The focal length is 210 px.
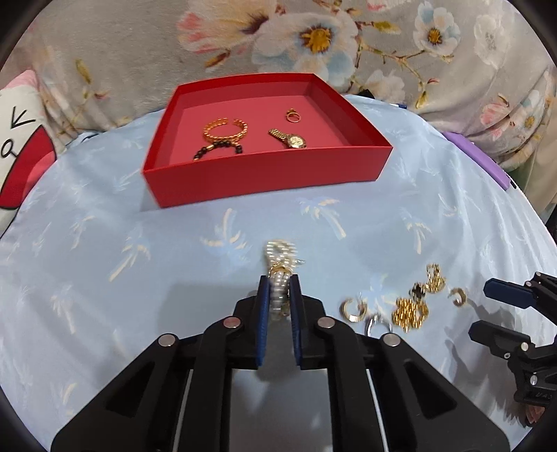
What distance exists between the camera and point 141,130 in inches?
11.26

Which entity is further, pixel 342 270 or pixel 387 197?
pixel 387 197

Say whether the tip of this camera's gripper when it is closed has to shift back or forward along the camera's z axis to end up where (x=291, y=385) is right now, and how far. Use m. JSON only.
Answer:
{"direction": "back", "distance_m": 0.034}

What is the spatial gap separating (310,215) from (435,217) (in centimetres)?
15.4

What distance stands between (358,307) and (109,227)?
0.23 metres

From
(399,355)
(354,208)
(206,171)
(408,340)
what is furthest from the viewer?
(354,208)

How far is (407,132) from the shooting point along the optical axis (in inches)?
12.54

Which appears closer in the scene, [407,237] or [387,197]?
[407,237]

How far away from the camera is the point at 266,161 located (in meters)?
0.17

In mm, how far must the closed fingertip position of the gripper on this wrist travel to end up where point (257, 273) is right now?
22

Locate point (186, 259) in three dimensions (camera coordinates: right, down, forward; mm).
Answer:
(-69, 26, 150)

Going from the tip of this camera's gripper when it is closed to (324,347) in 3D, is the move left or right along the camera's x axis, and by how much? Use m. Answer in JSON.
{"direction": "right", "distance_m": 0.017}

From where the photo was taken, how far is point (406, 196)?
218 mm

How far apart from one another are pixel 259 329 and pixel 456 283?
18.2 cm

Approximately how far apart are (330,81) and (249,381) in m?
0.52

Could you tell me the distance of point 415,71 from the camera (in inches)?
13.54

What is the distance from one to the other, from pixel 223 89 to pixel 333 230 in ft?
1.00

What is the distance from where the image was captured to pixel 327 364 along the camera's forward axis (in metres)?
0.07

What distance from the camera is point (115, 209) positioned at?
17.9 cm

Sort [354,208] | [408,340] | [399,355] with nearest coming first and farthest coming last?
[399,355] < [408,340] < [354,208]

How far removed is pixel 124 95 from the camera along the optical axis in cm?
29.2

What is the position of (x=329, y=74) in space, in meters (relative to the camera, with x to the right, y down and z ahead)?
(0.112, -0.331, 0.376)

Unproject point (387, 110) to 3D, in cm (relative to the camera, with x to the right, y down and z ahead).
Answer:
(22.1, -23.4, 34.9)

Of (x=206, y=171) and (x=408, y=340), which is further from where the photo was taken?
(x=206, y=171)

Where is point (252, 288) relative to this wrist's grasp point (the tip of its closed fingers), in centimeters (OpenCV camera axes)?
(-1.7, 0.7, 0.8)

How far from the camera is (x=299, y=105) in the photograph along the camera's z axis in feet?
1.05

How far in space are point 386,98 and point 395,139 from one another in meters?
0.24
